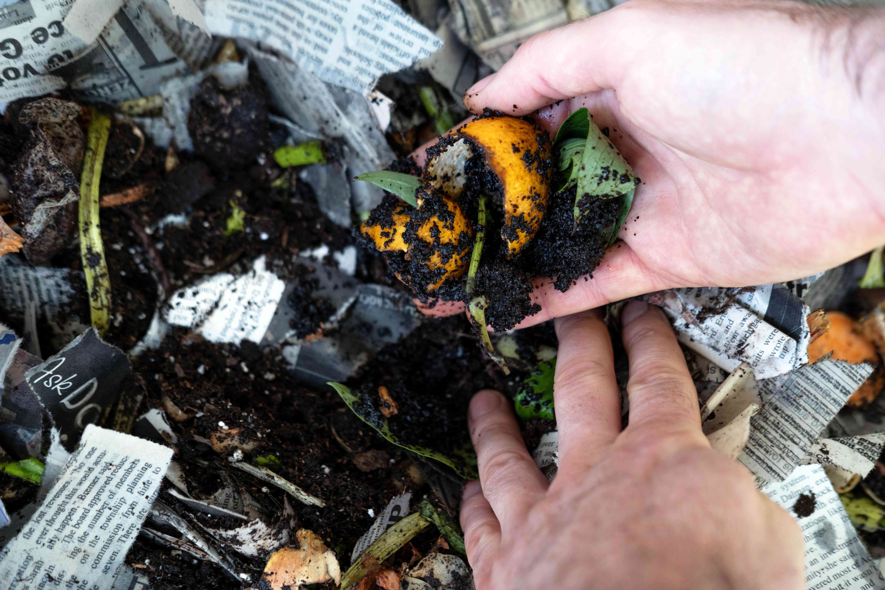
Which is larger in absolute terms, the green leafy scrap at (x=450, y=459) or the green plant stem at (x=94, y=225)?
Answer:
The green plant stem
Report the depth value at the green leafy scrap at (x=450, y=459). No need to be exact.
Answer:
0.26 m
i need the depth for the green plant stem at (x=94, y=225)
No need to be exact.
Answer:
0.27 m
